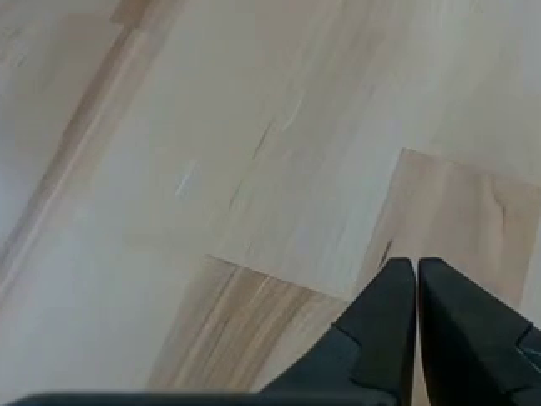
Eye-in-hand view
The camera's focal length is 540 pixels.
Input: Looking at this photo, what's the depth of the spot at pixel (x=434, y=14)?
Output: 17.2 cm
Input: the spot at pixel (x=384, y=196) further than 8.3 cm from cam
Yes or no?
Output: yes
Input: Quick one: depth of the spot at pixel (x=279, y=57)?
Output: 17.8 cm
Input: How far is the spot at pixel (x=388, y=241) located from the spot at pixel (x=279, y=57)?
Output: 7.2 cm
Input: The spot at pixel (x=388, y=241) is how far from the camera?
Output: 15.0 cm
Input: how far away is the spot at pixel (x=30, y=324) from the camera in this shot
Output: 16.4 cm
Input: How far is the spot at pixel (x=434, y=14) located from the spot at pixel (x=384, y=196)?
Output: 6.7 cm
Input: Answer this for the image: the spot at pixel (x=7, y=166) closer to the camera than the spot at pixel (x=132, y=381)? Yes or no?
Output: no
